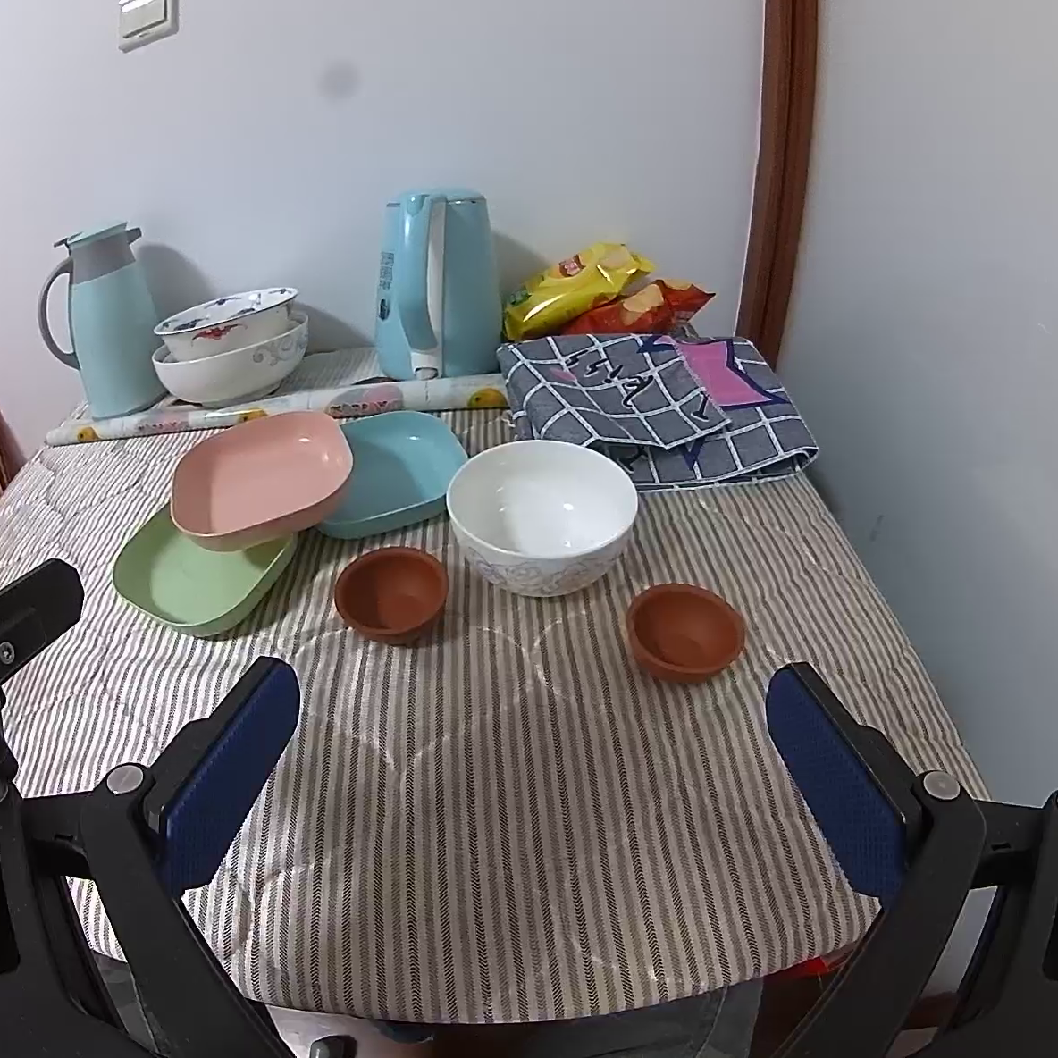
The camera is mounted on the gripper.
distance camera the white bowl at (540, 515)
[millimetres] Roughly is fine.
It's about 399 mm away.
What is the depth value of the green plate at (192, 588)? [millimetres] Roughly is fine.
Maybe 352 mm.
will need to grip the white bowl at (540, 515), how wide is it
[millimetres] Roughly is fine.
Roughly 123 mm.
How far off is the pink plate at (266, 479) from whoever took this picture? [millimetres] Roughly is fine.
400 mm, roughly.
